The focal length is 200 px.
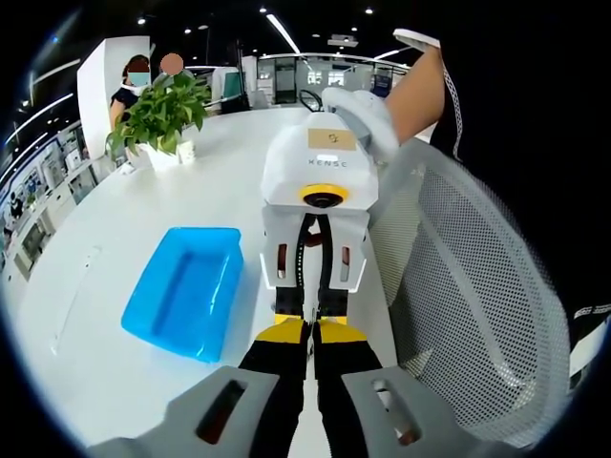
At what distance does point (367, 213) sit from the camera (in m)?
0.155

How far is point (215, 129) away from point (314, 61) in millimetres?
4704

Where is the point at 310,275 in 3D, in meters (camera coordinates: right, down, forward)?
(0.003, 0.060, 0.259)

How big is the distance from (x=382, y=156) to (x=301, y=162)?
0.185ft

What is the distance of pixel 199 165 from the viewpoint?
553 millimetres

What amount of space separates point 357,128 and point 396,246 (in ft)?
0.811

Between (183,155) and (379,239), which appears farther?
(183,155)

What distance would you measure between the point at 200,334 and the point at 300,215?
18.0 cm

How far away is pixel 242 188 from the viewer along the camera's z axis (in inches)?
16.81

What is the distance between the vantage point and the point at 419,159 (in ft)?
0.903

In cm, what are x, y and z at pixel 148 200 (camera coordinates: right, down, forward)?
(-42.5, -7.7, 40.8)

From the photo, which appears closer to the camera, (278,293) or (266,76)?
(278,293)

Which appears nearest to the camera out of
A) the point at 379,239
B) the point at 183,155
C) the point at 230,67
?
the point at 379,239

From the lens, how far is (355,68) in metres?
3.808

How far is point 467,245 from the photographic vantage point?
0.588ft

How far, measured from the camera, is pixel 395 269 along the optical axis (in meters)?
0.287

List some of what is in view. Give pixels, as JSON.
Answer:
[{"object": "mesh chair", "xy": [468, 287]}]

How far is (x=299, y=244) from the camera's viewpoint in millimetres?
154
